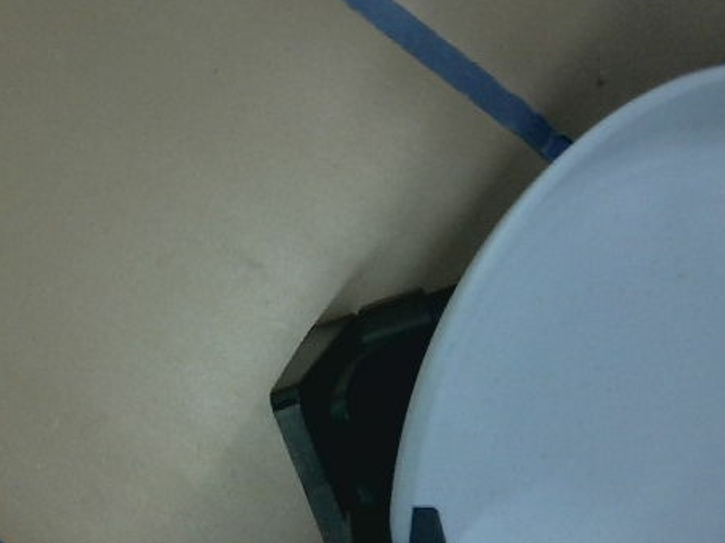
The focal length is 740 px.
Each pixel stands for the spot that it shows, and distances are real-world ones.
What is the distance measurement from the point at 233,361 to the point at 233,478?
4.3 centimetres

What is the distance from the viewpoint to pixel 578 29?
0.231 m

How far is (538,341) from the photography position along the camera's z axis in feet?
0.592

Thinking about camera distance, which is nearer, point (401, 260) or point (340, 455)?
point (340, 455)

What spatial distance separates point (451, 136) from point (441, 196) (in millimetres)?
19

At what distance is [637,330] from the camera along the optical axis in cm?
19.4

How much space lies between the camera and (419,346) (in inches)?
8.34

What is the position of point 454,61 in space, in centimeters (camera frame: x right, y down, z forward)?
(2.9, -6.6, 23.5)

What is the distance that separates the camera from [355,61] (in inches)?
9.31

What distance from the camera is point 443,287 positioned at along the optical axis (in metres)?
0.245

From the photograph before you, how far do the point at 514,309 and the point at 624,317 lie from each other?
0.116ft

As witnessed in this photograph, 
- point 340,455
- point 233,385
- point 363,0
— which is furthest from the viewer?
point 233,385

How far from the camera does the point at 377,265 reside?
0.245 m

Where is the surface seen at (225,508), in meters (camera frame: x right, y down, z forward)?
(-0.049, 0.084, 0.261)

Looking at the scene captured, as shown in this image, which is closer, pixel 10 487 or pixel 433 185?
pixel 433 185

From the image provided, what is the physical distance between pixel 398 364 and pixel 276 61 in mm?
105

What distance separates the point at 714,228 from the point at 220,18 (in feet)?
0.519

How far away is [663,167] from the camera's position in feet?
0.595

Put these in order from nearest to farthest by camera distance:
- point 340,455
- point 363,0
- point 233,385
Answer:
point 340,455, point 363,0, point 233,385

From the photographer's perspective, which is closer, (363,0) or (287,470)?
(363,0)

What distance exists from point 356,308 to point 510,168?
0.067 m

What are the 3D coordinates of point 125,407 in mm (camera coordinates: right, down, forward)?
(-83, 48, 258)

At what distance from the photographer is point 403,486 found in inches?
5.76
